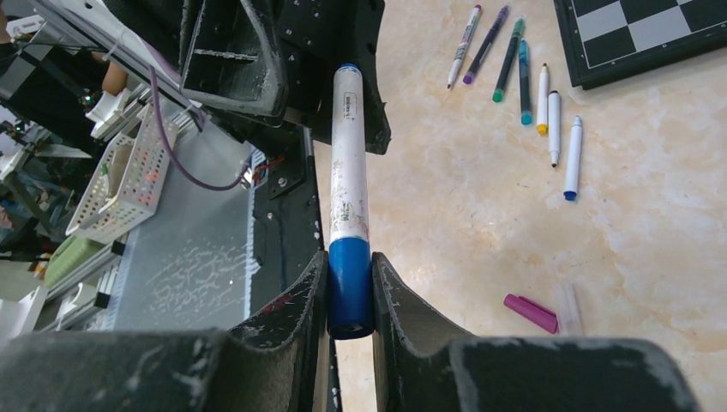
What's the as-the-crow-flies distance from the surface at (329, 323) to the surface at (202, 26)? Give it in millimeters. ~168 millimeters
Let me know the depth of the surface at (603, 331). Give it in millimeters. ~255 millimeters
What's the camera depth reading for the surface at (261, 323)? Give it in millimeters. ~79 millimeters
How big is the depth gap between the surface at (519, 127) and the surface at (202, 26)? Give it in millimeters. ~184 millimeters
Would you say the surface at (623, 20) lies more than 200 millimeters from where the camera is? Reply YES or NO. YES
distance camera the surface at (39, 178)
Give it in millimeters. ~2669 millimeters
the surface at (329, 323) further than 200 millimeters from cam
Reply YES or NO. NO
